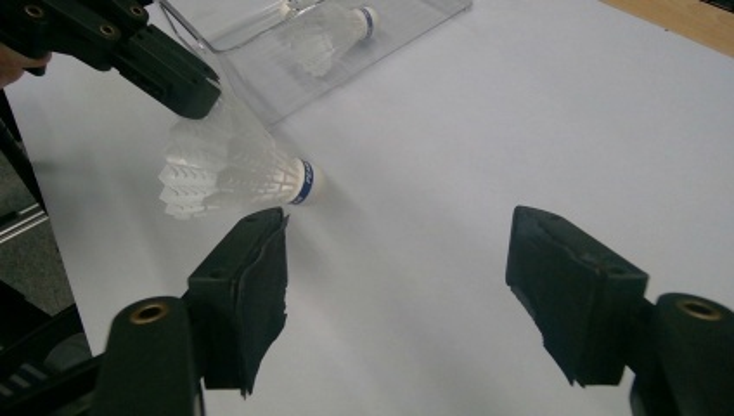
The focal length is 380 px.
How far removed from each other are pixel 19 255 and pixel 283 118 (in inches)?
45.34

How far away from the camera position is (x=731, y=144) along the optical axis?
0.862ft

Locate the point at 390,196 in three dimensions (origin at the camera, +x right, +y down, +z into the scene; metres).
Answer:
(0.017, -0.008, 0.261)

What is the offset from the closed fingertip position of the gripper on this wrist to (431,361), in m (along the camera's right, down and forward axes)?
(0.027, 0.077, 0.091)

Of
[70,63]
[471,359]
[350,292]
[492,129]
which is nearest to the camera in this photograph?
[471,359]

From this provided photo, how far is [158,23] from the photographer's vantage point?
0.40 metres

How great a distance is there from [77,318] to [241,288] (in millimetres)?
472

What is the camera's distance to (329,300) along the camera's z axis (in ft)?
0.74

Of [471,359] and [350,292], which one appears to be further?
[350,292]

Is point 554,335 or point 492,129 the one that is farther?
point 492,129

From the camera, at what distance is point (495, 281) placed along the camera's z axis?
0.734 feet

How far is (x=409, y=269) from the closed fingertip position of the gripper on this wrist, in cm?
12.5

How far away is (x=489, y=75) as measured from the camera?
318 millimetres

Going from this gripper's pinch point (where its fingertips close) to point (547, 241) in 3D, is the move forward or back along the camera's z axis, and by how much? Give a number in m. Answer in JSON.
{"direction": "back", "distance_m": 0.030}

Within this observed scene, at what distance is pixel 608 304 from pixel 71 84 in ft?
1.50

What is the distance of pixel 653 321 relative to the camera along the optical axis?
0.207ft

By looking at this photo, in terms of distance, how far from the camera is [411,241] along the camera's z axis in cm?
24.2

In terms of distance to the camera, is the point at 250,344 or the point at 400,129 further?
the point at 400,129

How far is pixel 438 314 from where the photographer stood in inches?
8.51

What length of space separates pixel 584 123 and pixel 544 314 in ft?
0.82

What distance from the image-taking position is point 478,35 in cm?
34.7

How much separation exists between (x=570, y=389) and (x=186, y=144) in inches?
8.99

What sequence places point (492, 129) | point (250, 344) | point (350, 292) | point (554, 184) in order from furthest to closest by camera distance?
point (492, 129)
point (554, 184)
point (350, 292)
point (250, 344)

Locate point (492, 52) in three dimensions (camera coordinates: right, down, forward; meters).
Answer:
(0.112, -0.138, 0.333)

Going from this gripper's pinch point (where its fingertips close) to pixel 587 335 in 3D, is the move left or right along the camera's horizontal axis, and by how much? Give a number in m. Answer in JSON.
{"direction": "right", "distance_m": 0.033}

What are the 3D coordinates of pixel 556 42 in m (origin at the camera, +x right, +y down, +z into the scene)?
(0.170, -0.148, 0.334)

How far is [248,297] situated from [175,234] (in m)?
0.22
